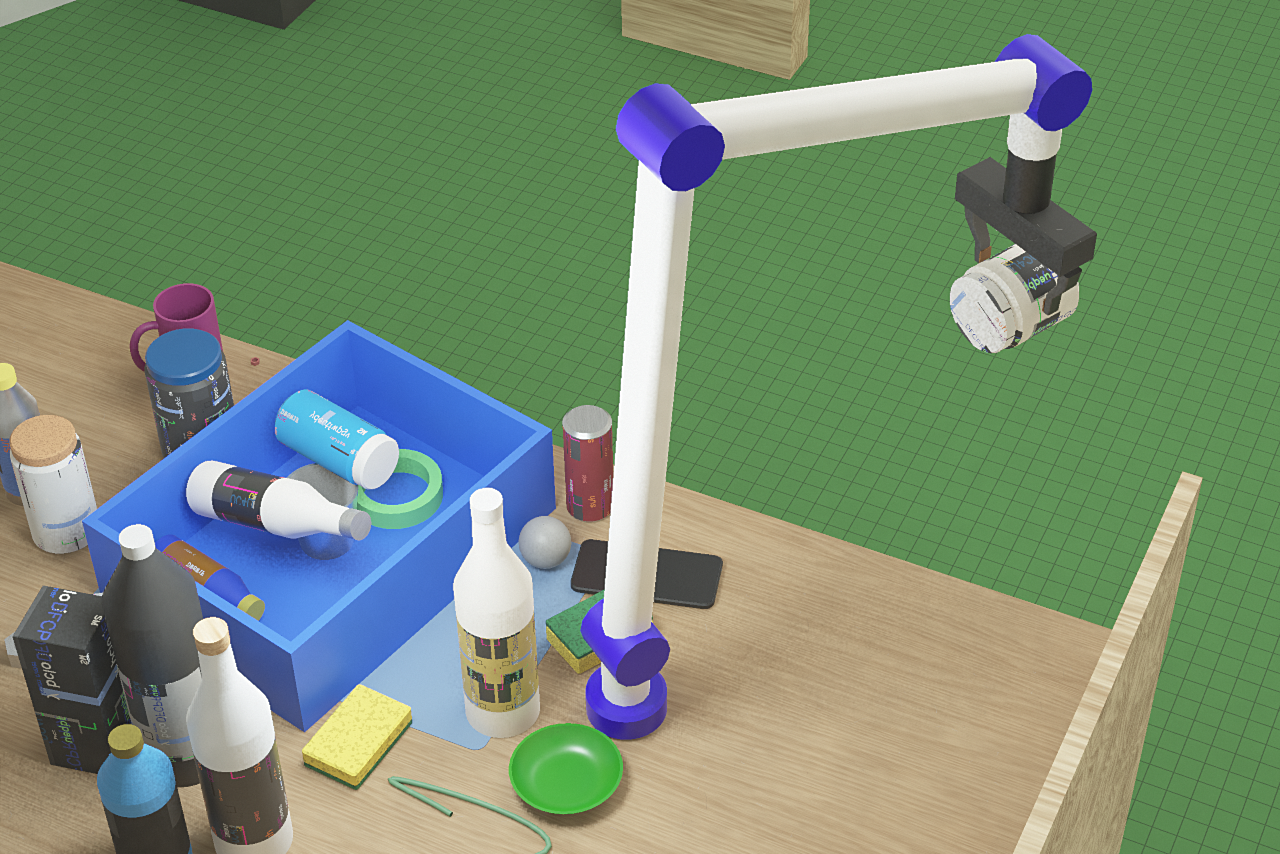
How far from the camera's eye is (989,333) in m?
2.219

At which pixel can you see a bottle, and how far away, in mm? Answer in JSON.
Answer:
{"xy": [269, 503], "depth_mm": 2348}

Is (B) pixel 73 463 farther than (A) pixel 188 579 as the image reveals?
Yes

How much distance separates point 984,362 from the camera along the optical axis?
383.7 cm

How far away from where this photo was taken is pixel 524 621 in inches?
86.33

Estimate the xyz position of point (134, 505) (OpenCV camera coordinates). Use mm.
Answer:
(-531, 83, 2393)

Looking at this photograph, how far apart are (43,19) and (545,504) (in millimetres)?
2571

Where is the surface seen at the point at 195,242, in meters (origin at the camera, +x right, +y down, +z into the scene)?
(-0.800, -0.332, 4.096)

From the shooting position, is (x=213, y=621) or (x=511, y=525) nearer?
(x=213, y=621)

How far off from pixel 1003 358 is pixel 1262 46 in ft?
3.667

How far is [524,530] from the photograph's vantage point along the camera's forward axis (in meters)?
2.436

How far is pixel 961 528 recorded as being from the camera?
3.553m

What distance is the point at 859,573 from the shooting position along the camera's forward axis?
245.2 centimetres

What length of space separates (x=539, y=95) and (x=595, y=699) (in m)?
2.332

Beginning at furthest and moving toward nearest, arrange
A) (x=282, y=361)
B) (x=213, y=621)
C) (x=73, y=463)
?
(x=282, y=361)
(x=73, y=463)
(x=213, y=621)

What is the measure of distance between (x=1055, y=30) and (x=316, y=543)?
259.8 centimetres

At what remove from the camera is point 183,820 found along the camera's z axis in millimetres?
2151

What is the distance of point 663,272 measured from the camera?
1.921m
